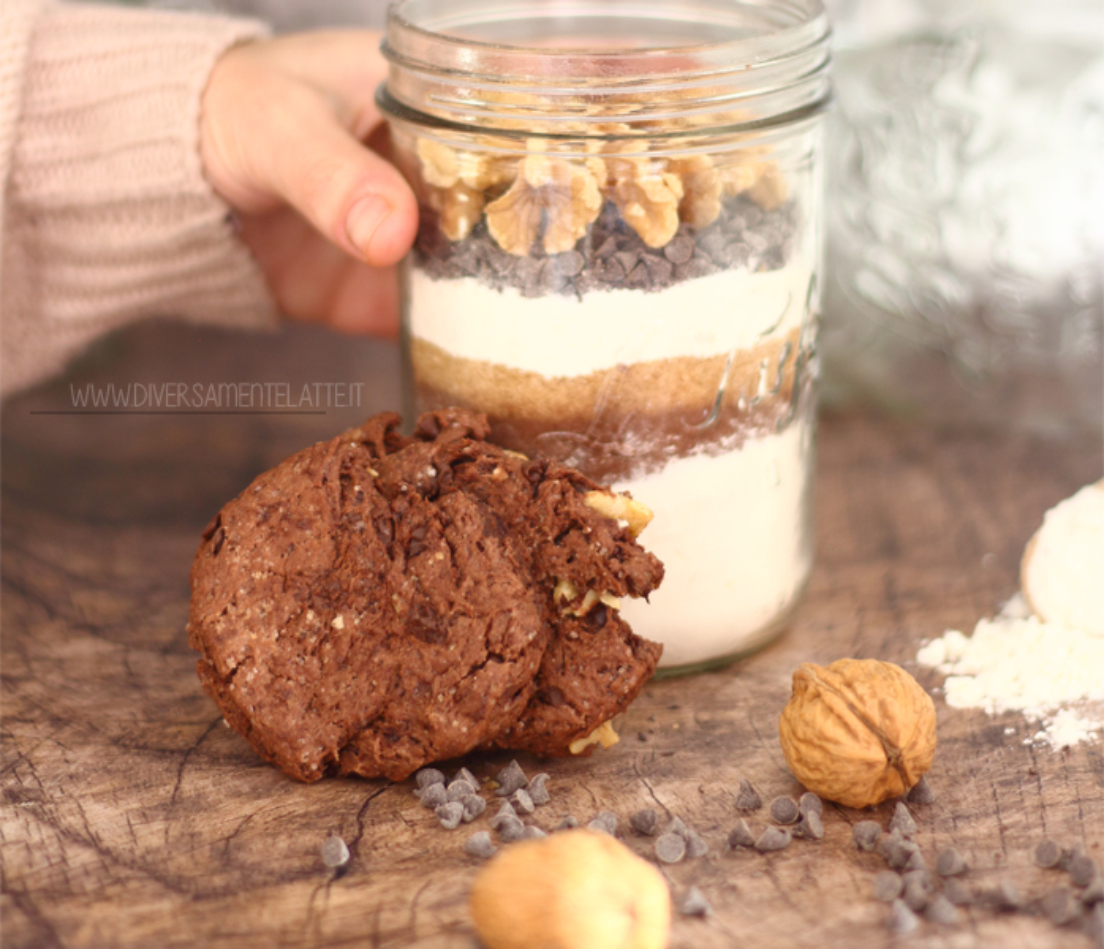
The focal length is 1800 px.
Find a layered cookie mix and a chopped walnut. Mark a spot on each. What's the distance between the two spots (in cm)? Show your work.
Layered cookie mix: pixel (638, 351), depth ~ 36.2 cm
Chopped walnut: pixel (544, 204), depth ~ 35.7 cm
Offset in the image plane ~ 3.4 cm
Depth offset = 36.2 - 35.7 = 0.5 cm
Straight-line distance = sqrt(offset in the image plane**2 + depth offset**2) = sqrt(3.4**2 + 0.5**2) = 3.4 cm
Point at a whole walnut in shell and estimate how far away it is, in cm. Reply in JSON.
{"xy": [858, 731], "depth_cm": 33.8}
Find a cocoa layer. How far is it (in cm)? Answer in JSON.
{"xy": [623, 405], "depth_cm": 36.5}
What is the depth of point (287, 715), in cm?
34.1
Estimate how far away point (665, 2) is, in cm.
44.5
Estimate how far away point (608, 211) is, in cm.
35.6
